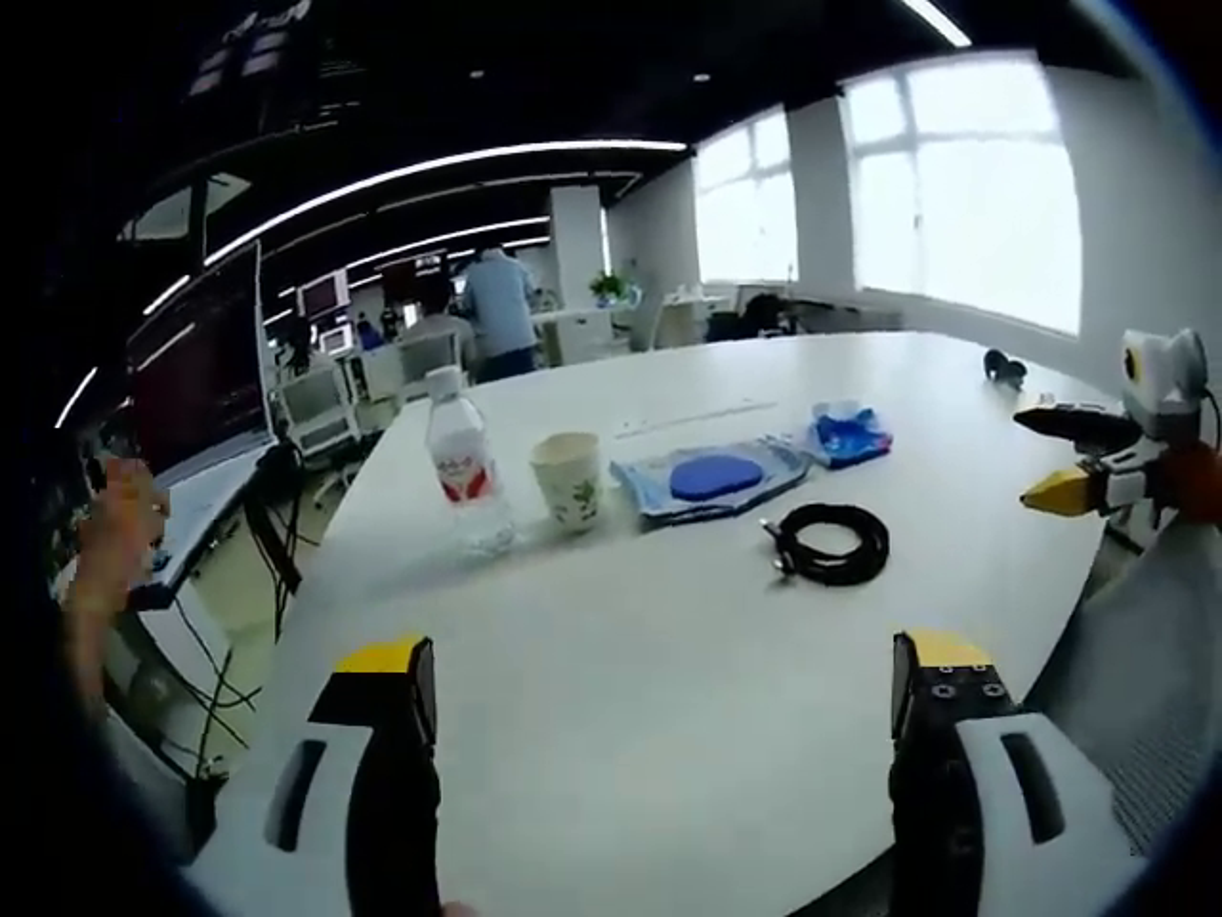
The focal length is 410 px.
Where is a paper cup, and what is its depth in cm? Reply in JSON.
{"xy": [566, 463], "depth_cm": 34.4}
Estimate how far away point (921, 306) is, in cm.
204.7
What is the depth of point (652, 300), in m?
2.28
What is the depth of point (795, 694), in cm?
21.0
